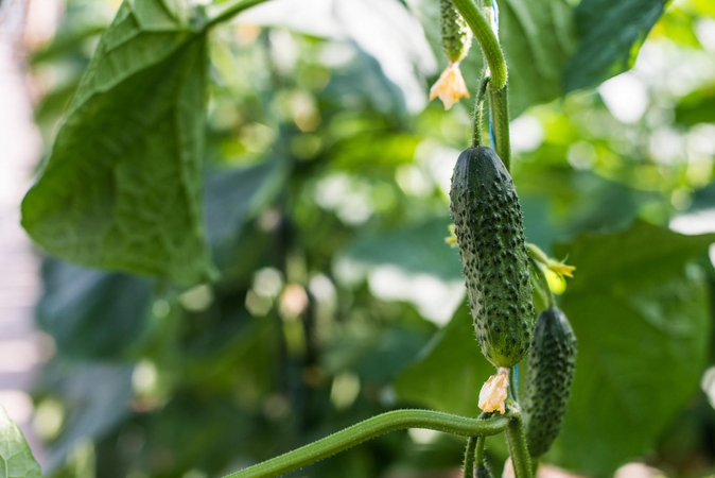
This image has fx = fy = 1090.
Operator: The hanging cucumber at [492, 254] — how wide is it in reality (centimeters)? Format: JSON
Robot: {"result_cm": 2.7}
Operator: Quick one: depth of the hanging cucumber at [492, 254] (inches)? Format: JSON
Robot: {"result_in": 18.8}
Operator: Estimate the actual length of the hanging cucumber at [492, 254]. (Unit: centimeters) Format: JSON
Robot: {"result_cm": 9.8}
